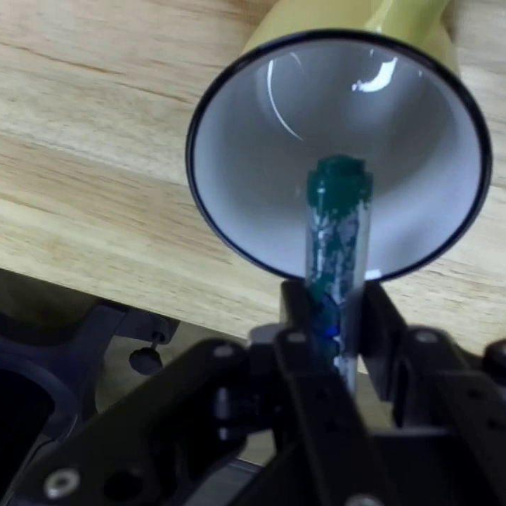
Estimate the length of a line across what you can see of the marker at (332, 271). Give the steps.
Physical size ≈ 1.8 cm
Endpoints: (306, 271), (365, 273)
Apparent size = √((365 − 306)² + (273 − 271)²) = 59 px
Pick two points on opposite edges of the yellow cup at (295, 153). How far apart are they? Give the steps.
Physical size ≈ 9.3 cm
Endpoints: (186, 151), (491, 159)
Apparent size = √((491 − 186)² + (159 − 151)²) = 305 px
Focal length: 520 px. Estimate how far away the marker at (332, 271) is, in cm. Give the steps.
Depth = focal length × physical size / apparent size = 520 × 1.8 / 59 = 15.9 cm
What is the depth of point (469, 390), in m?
0.099
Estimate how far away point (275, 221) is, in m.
0.205
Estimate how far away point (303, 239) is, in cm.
20.7
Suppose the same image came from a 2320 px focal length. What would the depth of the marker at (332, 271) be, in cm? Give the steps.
Depth = focal length × physical size / apparent size = 2320 × 1.8 / 59 = 70.8 cm
